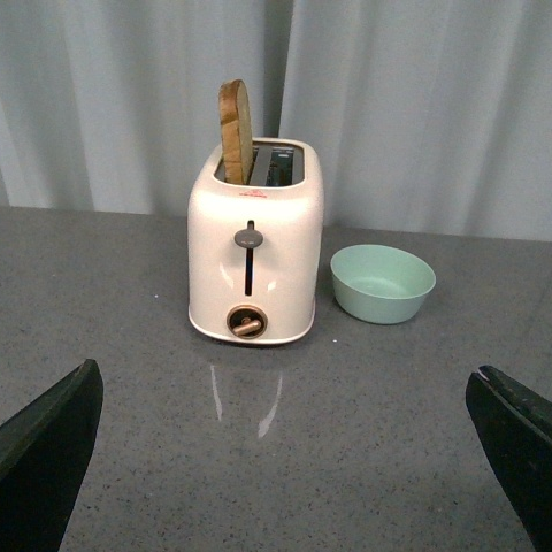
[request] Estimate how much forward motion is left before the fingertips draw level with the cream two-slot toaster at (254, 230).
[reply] Approx. 28.2 cm.
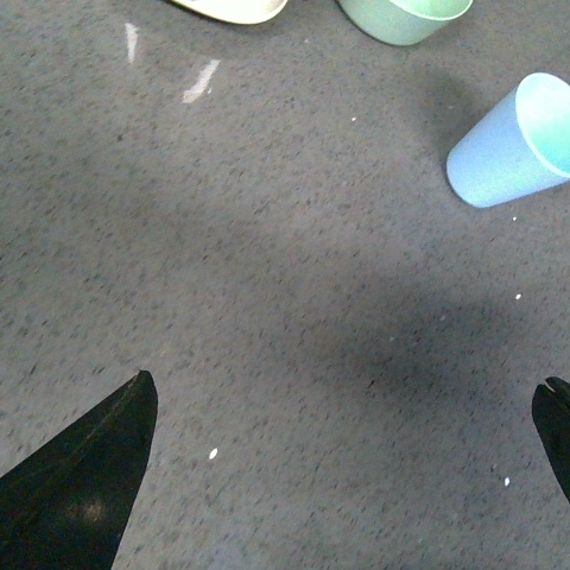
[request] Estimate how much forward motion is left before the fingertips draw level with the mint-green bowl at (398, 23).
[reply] Approx. 32.3 cm.
